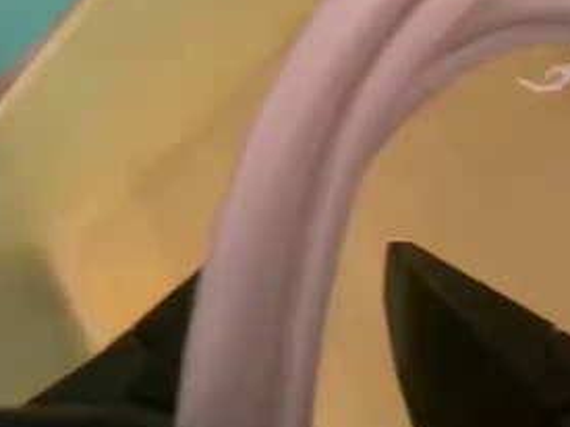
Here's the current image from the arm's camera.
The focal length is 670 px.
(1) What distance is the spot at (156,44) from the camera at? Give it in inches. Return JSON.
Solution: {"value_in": 5.7}
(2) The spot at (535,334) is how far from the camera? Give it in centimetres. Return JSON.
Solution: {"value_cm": 7.5}
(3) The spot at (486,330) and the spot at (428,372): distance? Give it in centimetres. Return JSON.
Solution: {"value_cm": 1.5}
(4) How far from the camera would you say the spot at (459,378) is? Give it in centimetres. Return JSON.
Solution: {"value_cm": 7.9}
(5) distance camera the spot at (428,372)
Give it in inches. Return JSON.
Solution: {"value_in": 3.5}
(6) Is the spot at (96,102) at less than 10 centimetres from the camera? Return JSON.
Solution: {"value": false}
